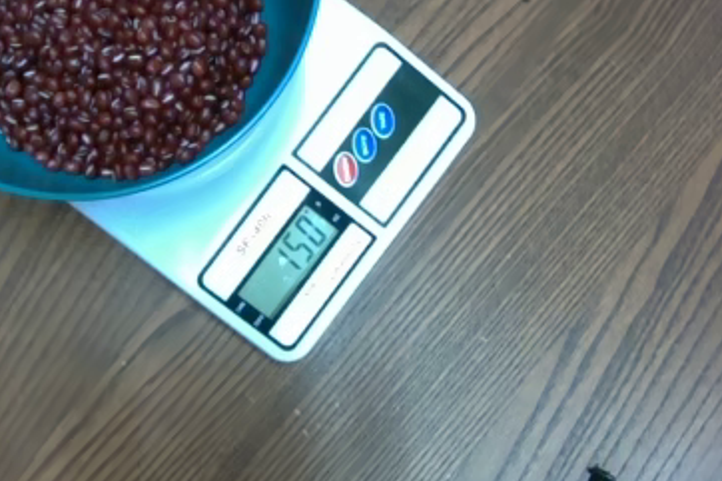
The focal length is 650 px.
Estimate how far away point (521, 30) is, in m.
0.32
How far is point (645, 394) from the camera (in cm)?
31.7
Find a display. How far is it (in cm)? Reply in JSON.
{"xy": [302, 244], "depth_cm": 30.1}
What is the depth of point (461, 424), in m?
0.32
